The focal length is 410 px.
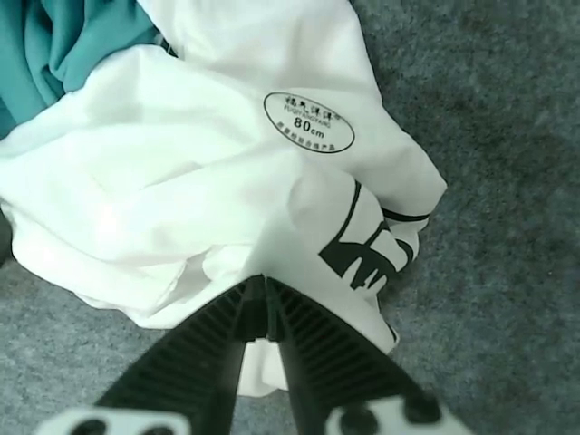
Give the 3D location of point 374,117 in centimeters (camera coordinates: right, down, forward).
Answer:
(3.1, -3.7, 15.0)

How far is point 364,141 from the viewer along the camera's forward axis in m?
0.141

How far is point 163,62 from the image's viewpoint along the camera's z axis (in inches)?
5.57

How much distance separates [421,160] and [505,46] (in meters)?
0.076

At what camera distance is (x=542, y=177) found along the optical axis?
0.196 m

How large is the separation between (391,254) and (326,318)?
0.059 m

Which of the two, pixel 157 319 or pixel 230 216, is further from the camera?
pixel 157 319

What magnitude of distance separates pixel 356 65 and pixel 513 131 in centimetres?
8.4

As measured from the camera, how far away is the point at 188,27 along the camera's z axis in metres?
0.142

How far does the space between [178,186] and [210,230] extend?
18mm

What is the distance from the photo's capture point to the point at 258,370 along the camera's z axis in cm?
16.6

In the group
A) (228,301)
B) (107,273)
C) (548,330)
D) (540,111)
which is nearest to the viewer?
(228,301)

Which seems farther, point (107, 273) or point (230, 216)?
point (107, 273)

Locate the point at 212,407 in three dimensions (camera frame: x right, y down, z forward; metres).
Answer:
(-0.015, 0.037, 0.080)

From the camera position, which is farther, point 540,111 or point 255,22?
point 540,111

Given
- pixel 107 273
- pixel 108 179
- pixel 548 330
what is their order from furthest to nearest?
pixel 548 330 → pixel 107 273 → pixel 108 179

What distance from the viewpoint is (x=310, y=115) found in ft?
0.444

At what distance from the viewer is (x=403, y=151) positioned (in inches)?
5.80

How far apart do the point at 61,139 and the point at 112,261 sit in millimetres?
46

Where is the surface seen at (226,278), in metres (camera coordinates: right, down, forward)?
(-0.022, 0.020, 0.140)

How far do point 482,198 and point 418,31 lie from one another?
0.273ft

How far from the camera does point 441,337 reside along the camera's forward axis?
0.720 feet

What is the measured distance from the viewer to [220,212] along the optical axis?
0.130 m
